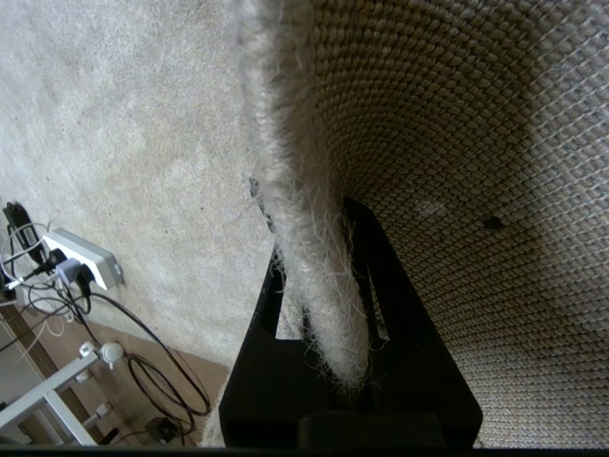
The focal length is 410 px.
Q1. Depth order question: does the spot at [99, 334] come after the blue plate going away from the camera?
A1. This image doesn't seem to have a blue plate in it.

